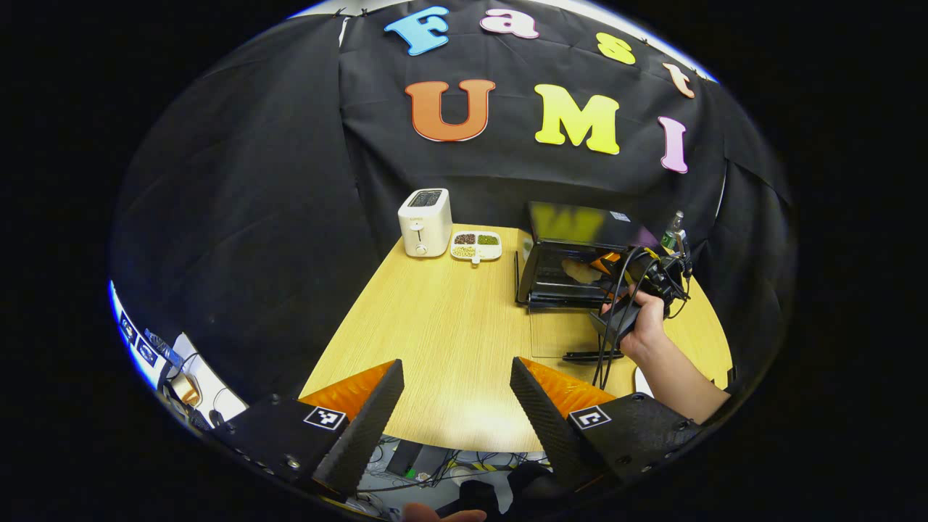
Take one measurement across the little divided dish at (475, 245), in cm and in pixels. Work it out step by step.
Physical size ≈ 14.4 cm
Edges: (451, 247), (501, 247)
Size in pixels = 501 - 451 = 50 px
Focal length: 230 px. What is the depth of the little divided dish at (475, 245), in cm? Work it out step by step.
Depth = focal length × physical size / size in pixels = 230 × 14.4 / 50 = 66.2 cm
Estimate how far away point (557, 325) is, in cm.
44.2
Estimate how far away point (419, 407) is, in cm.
30.5
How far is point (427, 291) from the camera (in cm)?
53.4
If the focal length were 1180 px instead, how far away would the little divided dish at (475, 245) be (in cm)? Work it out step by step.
Depth = focal length × physical size / size in pixels = 1180 × 14.4 / 50 = 339.8 cm
